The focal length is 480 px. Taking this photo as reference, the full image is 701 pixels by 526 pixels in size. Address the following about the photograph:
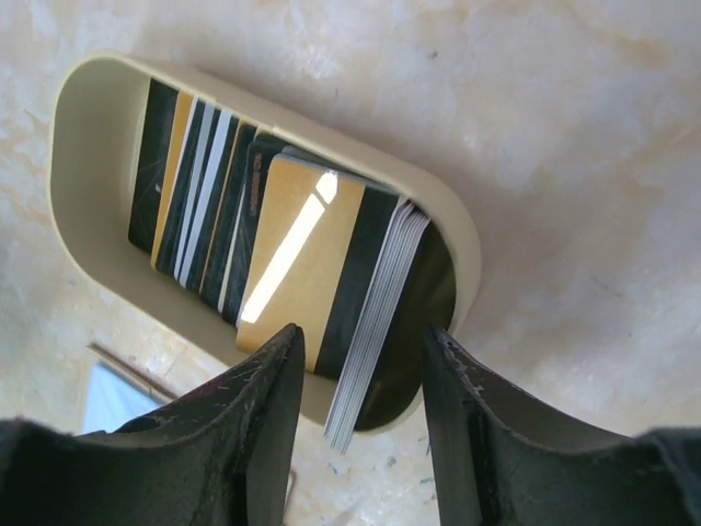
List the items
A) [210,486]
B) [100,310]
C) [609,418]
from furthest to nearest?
[100,310] → [609,418] → [210,486]

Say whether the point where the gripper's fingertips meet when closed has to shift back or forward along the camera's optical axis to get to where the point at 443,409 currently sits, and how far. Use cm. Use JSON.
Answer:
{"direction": "back", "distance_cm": 5.0}

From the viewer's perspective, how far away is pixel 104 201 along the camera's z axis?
0.239 metres

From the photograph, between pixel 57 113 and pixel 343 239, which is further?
pixel 57 113

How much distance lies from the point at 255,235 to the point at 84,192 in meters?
0.097

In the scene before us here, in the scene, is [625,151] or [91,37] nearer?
[625,151]

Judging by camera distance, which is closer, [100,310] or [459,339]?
[459,339]

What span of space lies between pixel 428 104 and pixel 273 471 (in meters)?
0.138

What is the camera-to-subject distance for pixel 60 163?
0.709 feet

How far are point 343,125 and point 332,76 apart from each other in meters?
0.020

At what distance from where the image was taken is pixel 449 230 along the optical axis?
0.457 feet

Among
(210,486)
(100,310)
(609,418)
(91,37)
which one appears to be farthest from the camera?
(100,310)

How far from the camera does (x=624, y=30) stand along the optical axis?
144 mm

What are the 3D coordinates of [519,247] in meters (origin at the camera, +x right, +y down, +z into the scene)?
(0.064, -0.006, 0.175)

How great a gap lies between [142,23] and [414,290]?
0.612 ft

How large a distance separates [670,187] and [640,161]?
0.013 meters

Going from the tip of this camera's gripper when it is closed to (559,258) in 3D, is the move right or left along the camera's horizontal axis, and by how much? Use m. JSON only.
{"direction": "right", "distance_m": 0.073}

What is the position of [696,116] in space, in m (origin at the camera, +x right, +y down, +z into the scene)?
(0.108, -0.046, 0.142)

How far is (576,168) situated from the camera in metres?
0.160

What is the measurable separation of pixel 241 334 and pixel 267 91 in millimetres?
105

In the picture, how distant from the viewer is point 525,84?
0.529 feet

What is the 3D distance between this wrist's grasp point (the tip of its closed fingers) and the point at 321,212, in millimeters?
51

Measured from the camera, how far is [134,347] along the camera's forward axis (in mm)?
290

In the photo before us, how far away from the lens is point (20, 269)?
0.321 metres

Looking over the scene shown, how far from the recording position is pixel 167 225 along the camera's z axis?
0.219 metres

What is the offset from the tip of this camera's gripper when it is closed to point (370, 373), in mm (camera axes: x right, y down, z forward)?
(3, 14, 5)

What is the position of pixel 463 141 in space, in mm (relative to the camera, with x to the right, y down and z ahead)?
(42, -45, 175)
